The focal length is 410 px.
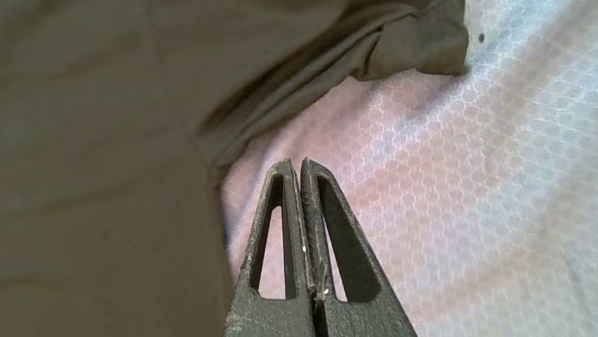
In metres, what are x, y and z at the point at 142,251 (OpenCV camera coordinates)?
(-0.113, 0.060, 0.285)

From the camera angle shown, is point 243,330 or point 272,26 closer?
point 243,330

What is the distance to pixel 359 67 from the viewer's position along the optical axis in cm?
25.7

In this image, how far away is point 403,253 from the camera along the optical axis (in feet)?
0.86

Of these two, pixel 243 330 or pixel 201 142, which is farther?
pixel 201 142

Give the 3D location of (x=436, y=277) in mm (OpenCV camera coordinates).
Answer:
(84, 66, 256)

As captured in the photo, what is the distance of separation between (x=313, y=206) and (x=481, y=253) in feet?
0.59

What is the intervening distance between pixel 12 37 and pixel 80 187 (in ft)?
0.46

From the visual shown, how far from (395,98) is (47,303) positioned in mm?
298

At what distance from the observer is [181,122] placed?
0.28m

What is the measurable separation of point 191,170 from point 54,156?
4.61 inches

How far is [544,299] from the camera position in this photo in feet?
0.79

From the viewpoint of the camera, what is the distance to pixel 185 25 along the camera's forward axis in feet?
0.93

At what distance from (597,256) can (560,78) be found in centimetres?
10.0

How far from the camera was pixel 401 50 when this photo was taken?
0.817ft

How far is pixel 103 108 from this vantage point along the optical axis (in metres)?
0.30

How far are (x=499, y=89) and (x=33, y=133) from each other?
0.34 m

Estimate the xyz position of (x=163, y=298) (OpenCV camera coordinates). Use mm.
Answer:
(-96, 92, 281)

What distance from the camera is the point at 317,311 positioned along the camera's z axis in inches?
3.18

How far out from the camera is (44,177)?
303 mm

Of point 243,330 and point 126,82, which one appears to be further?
point 126,82
